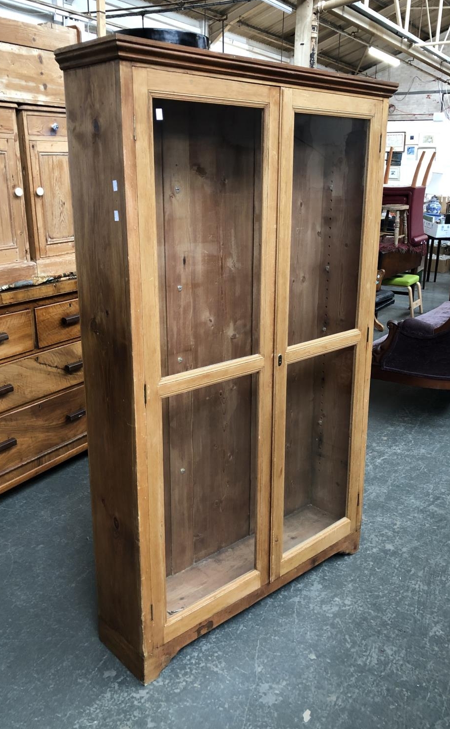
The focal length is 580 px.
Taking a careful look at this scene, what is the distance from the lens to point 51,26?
2.81m

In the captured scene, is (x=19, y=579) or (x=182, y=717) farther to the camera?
(x=19, y=579)

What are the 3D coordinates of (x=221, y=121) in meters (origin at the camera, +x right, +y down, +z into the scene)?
(-0.01, -0.73, 1.76)

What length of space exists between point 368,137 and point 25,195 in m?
1.65

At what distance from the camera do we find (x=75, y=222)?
168 cm

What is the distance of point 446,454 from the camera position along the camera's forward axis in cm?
335

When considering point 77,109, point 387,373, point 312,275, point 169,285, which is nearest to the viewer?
point 77,109

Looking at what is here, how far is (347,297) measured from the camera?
2209 millimetres

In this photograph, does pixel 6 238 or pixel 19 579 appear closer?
pixel 19 579

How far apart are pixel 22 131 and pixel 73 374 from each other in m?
1.20

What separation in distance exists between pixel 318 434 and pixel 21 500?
4.86 feet

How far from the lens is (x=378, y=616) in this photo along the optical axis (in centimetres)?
208

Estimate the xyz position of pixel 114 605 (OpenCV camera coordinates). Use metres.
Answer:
(-0.36, 0.78, 1.89)

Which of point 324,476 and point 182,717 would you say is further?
point 324,476

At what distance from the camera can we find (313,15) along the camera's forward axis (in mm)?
6896

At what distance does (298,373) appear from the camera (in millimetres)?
2358

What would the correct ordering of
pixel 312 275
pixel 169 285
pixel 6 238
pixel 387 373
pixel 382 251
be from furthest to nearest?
pixel 382 251
pixel 387 373
pixel 6 238
pixel 312 275
pixel 169 285

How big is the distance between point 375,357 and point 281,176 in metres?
2.31

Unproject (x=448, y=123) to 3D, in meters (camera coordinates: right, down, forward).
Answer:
(5.16, -5.55, 13.43)

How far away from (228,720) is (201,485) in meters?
0.76

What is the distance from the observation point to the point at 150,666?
5.91 feet

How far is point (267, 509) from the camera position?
2.05m

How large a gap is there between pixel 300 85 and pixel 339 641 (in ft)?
5.89
